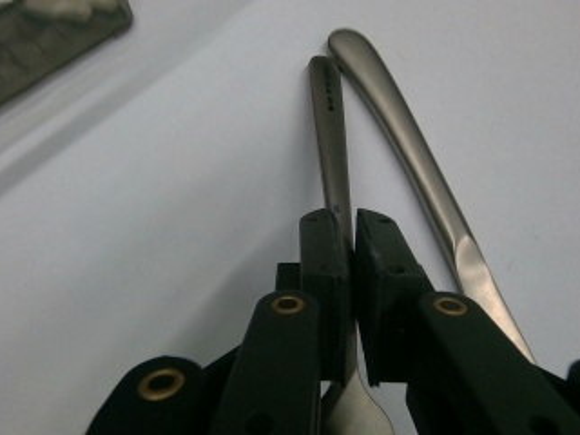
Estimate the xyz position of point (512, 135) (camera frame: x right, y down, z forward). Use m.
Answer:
(0.091, -0.034, 0.156)

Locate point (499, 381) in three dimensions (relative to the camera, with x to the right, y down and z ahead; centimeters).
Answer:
(2.8, 2.2, 5.2)

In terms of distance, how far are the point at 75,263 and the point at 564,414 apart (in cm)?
13.8

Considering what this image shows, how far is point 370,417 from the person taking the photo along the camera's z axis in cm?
9.2

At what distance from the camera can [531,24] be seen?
0.18 meters

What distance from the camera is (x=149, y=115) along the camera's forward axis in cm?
15.9

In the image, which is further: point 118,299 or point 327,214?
point 118,299

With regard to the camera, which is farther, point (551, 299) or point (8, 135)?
point (8, 135)

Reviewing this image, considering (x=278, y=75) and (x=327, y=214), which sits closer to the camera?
(x=327, y=214)

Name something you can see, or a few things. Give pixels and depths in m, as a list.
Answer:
- knife (415, 153): 0.150 m

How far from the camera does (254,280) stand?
0.13m

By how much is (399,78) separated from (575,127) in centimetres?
7.6

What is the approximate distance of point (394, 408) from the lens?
96 millimetres

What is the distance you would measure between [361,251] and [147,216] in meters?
0.08

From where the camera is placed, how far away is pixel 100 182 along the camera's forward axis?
0.483 ft

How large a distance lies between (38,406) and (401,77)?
0.17m

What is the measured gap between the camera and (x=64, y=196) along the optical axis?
14.5 centimetres

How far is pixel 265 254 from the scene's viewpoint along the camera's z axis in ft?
0.44
